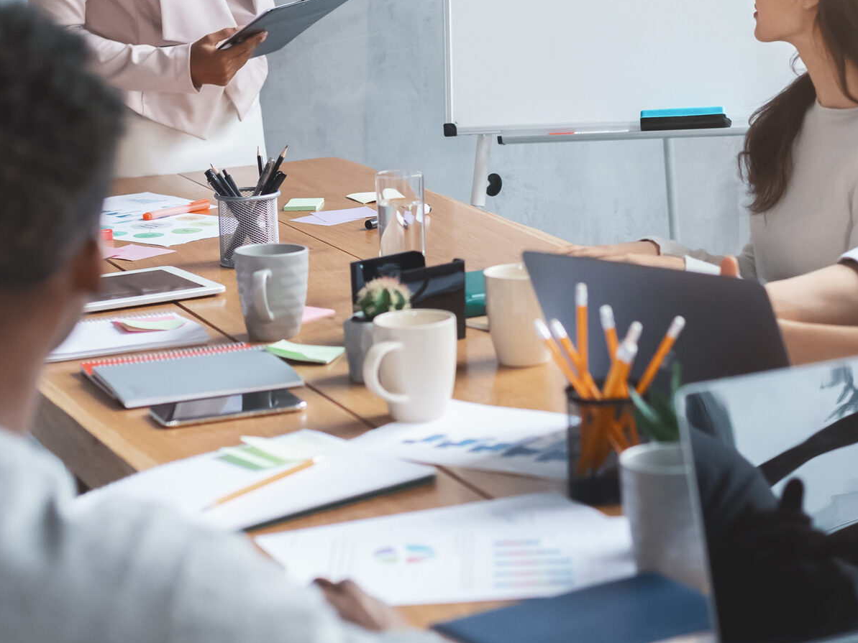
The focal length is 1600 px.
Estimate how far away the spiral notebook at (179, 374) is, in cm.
164.7
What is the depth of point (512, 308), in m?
1.72
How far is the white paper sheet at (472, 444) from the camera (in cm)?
148.4
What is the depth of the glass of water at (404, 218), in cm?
213.5
